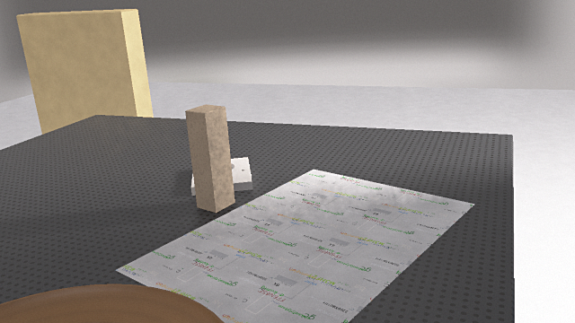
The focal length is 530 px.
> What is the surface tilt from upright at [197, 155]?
0 deg
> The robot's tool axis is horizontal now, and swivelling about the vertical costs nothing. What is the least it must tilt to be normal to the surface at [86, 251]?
90 deg
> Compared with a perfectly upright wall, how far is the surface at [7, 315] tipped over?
60 deg
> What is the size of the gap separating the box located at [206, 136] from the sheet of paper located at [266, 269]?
1.0 centimeters
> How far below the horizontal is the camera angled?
19 deg
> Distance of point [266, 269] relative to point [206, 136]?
16.2 centimeters
